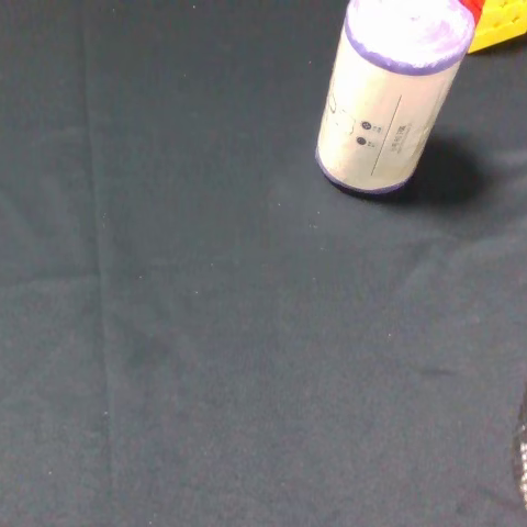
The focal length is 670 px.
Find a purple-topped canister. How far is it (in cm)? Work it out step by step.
Position in the image: (402, 48)
Endpoints: (332, 78), (443, 104)
Size in the image = sqrt((443 - 332)^2 + (104 - 78)^2) = 114 px
Physical size ≈ 6.2 cm
Distance = focal length * physical size / size in the image = 670 * 6.2 / 114 = 36.4 cm
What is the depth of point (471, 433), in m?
0.353
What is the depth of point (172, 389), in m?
0.363
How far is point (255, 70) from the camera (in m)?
0.487
